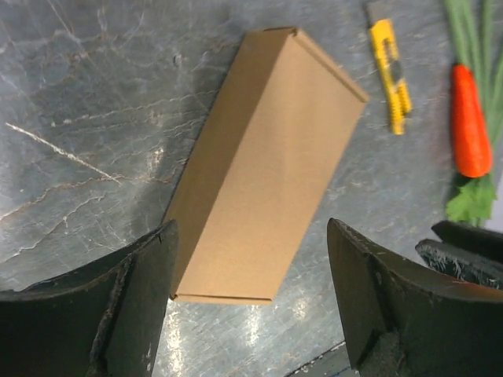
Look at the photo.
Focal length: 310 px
After a vertical cut through the gripper's center, which piece, right or left, should I keep to hold on to the carrot? Return JSON.

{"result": "right"}

Does a leftward nudge carry the carrot away from the centre or toward the centre of the image? Return JSON.

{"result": "toward the centre"}

